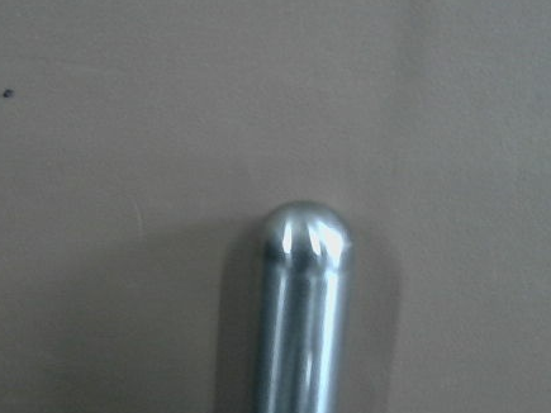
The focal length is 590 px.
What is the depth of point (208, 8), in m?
0.14
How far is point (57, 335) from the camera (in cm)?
17.8
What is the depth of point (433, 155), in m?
0.14
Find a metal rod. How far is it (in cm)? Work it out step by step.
Pixel: (305, 255)
Edges: (260, 346), (338, 350)
Span in pixels = √((338 - 260)² + (350 - 346)²) = 78 px
True span ≈ 2.2 cm
Depth = focal length · true span / span in pixels = 590 · 2.2 / 78 = 16.6 cm
